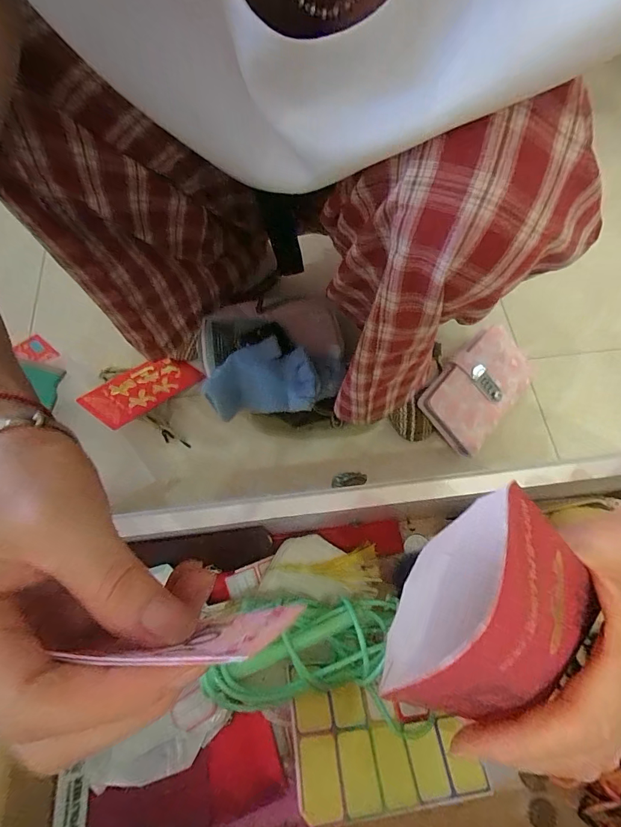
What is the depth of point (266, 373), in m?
0.477
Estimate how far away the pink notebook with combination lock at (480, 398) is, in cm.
55.5
